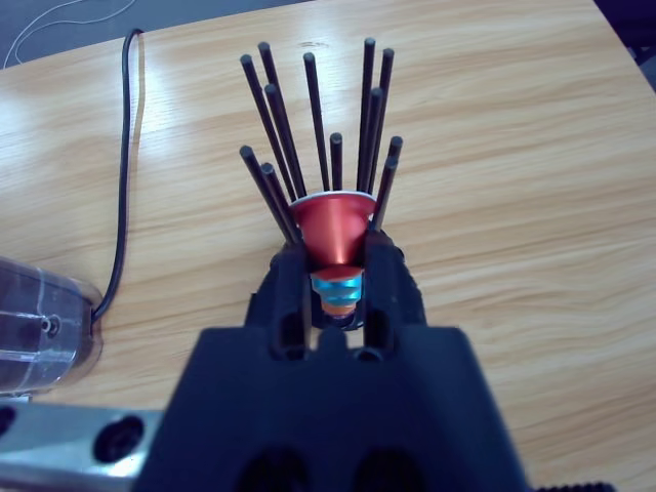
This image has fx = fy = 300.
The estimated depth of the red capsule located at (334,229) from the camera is 12 cm.
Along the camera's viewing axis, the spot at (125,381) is 26 cm out.
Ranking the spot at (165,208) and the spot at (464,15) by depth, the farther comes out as the spot at (464,15).
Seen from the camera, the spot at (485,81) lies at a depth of 34 cm.
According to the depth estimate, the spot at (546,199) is 29 cm from the camera.
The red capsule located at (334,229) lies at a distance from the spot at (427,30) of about 38 cm.
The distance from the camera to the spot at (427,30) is 36 cm.
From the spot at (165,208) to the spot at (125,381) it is 16 cm.
